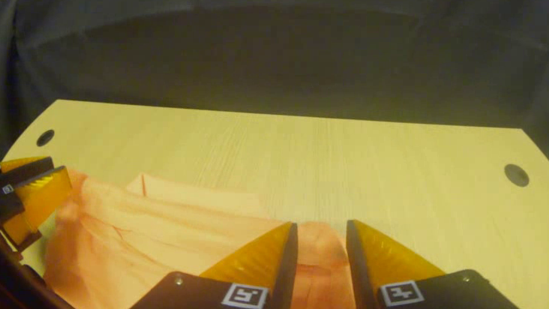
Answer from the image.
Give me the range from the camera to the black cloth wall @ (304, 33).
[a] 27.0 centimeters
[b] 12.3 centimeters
[a] 27.0 centimeters
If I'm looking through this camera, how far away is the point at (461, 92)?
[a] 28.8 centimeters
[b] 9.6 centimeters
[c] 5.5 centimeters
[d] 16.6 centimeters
[a] 28.8 centimeters
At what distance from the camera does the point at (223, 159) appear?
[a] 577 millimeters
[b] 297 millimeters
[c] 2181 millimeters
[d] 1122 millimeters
[b] 297 millimeters
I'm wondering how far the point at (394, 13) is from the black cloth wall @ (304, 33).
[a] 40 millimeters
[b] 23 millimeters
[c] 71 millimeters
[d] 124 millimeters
[d] 124 millimeters
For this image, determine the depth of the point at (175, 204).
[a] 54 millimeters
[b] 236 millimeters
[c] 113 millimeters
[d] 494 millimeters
[b] 236 millimeters
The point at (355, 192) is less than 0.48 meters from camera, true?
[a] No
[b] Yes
[b] Yes
